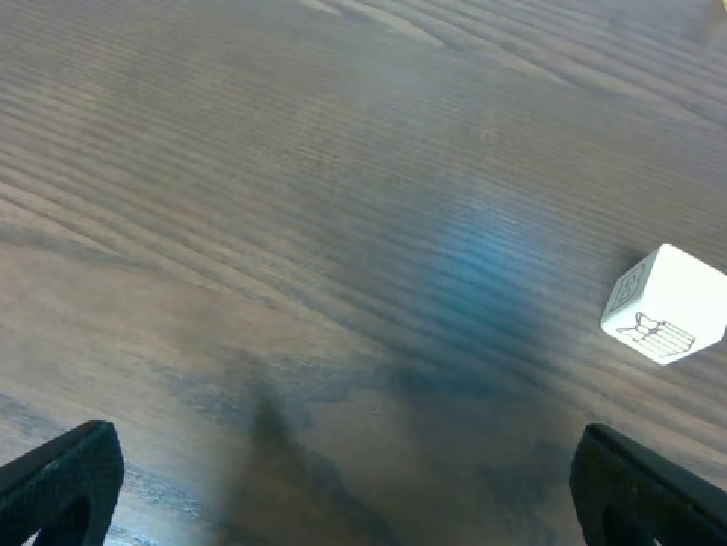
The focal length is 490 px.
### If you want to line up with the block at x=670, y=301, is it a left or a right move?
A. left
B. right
B

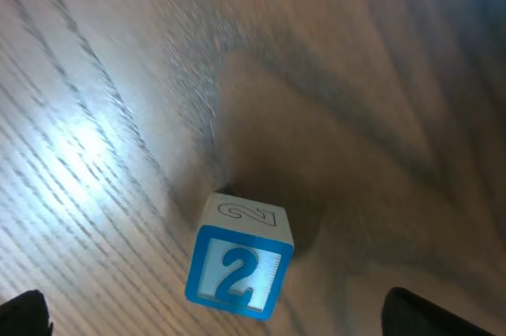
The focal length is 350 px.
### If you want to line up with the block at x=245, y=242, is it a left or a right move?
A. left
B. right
B

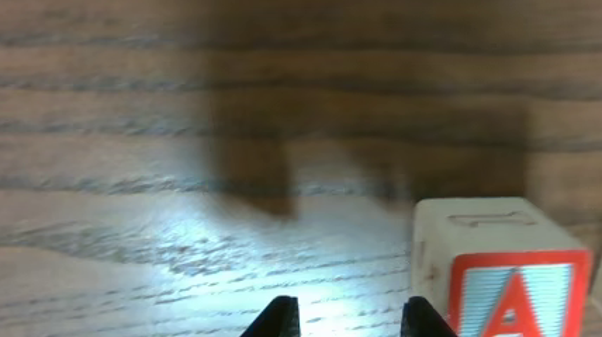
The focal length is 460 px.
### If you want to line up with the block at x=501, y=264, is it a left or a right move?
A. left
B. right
B

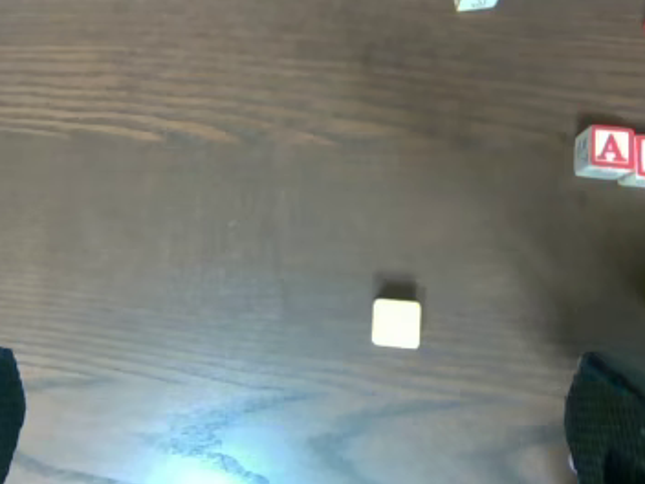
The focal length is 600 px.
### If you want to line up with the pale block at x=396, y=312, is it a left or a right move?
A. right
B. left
A

